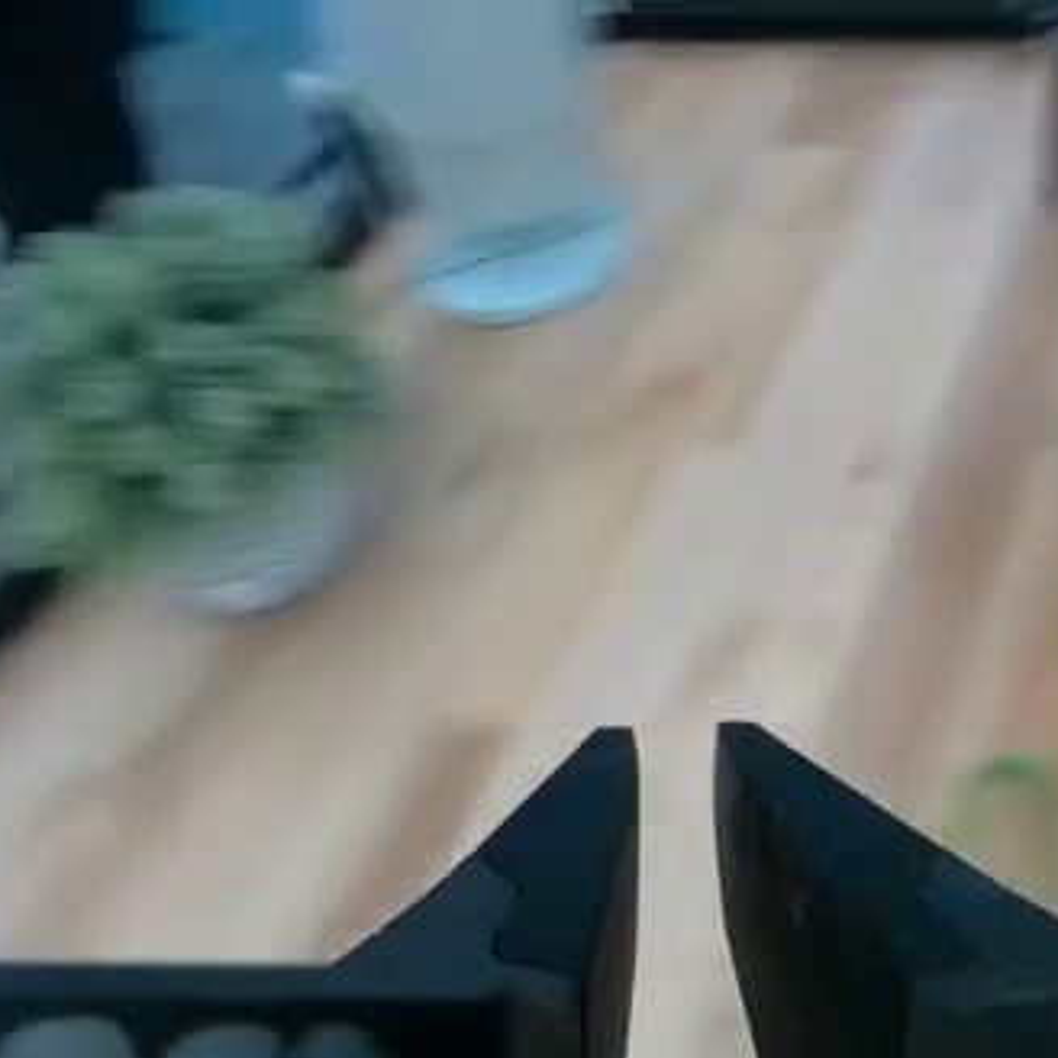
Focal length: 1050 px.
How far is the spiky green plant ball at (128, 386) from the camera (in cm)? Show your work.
True size ~ 11.9 cm
Edge pixels: (1, 440), (343, 296)
Apparent size = sqrt((343 - 1)**2 + (440 - 296)**2) = 371 px
Distance = focal length * true size / apparent size = 1050 * 11.9 / 371 = 33.7 cm
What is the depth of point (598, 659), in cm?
36.6
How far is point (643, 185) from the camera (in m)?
0.549
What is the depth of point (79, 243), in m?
0.344
